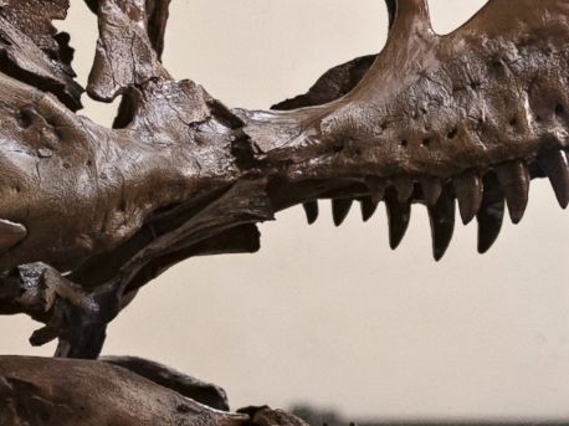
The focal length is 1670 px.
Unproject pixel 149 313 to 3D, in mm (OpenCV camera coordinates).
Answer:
(-295, 221, 3678)

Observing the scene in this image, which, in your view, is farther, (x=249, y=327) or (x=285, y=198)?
(x=249, y=327)

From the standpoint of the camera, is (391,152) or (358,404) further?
(358,404)

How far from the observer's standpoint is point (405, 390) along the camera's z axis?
361 centimetres

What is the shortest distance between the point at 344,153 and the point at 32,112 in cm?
42

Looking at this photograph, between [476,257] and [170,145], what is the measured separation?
1.60 meters

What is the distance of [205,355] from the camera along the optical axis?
12.0ft

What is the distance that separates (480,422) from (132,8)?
158 centimetres

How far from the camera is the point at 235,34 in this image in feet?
12.1

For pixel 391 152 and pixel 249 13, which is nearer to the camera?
pixel 391 152

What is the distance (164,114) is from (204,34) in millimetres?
1460

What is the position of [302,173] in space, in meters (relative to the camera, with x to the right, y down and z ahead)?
(0.02, -0.05, 2.21)

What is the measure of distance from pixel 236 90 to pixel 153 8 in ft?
3.66

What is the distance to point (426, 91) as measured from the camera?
222 centimetres

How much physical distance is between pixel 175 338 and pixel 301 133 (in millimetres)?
1515

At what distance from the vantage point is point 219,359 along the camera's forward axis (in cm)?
364

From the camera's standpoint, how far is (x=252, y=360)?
144 inches

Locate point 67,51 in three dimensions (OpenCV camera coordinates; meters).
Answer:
(-0.33, -0.25, 2.61)

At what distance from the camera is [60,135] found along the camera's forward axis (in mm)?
2205

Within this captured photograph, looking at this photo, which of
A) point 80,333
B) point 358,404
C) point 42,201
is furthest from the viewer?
point 358,404

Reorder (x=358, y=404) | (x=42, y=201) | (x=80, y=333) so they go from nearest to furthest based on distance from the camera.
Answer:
(x=42, y=201) < (x=80, y=333) < (x=358, y=404)

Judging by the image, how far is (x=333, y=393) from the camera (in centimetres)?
362

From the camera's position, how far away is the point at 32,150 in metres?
2.20
